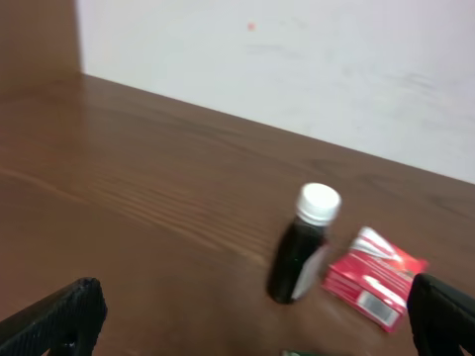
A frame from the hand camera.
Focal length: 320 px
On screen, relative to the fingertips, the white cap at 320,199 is higher.
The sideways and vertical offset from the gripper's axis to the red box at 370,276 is 111 millimeters right and 134 millimeters down.
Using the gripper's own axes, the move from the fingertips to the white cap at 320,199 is 55 millimeters right, 48 millimeters down and 141 millimeters forward.
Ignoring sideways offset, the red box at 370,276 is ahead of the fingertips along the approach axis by 150 millimeters.
